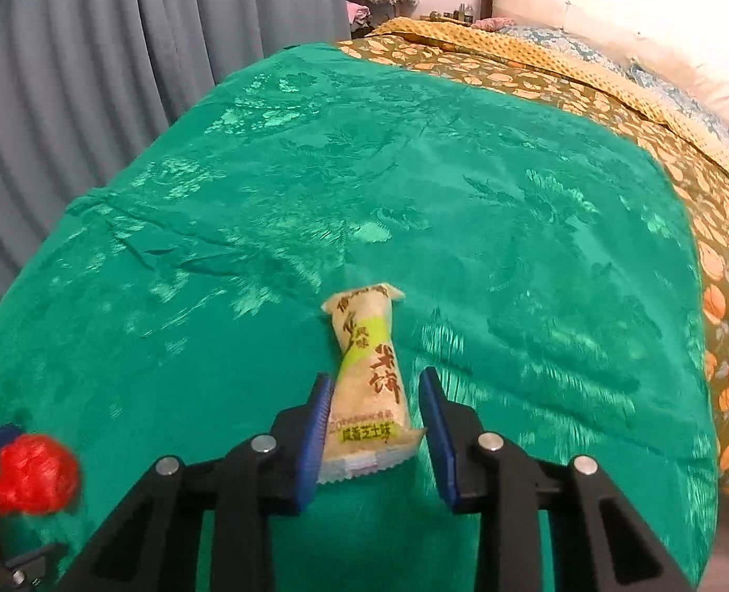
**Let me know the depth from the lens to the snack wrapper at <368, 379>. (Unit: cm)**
10.8 centimetres

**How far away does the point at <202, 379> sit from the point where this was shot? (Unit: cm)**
15.0 centimetres

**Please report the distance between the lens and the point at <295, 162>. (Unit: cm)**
26.7 centimetres

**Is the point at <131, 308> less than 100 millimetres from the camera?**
nope

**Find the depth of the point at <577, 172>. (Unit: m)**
0.251 metres

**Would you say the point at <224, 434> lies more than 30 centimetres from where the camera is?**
nope

